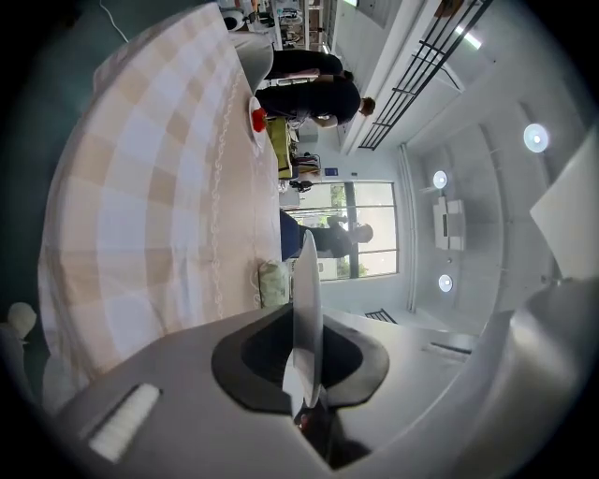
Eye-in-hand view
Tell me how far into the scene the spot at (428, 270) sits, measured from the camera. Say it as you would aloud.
three hundred eighty-five centimetres
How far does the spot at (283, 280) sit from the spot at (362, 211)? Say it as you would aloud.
four hundred ninety-nine centimetres
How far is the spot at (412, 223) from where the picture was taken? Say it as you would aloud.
four hundred fifteen centimetres
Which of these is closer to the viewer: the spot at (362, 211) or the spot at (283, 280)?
the spot at (283, 280)
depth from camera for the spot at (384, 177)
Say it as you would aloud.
four hundred thirty-seven centimetres
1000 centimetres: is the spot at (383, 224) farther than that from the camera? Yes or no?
no
